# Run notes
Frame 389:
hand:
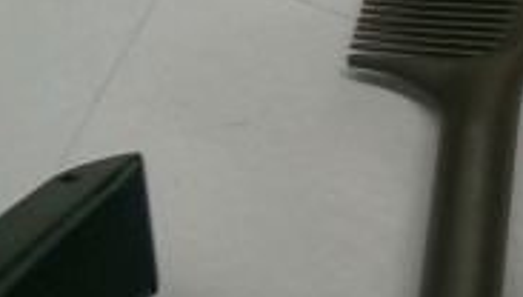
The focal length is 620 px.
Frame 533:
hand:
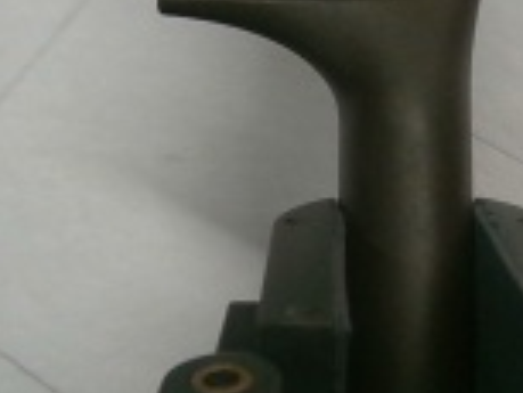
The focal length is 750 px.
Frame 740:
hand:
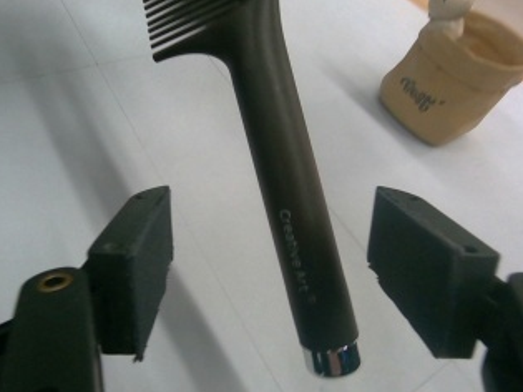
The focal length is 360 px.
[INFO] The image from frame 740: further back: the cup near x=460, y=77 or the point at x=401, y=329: the cup near x=460, y=77
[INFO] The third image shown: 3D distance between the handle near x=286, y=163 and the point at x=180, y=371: 5.4 inches
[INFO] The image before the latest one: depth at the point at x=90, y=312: 6.2 inches
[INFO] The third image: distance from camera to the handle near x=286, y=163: 3.2 inches
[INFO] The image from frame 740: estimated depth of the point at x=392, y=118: 12.5 inches
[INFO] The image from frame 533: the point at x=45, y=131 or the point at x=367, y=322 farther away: the point at x=45, y=131
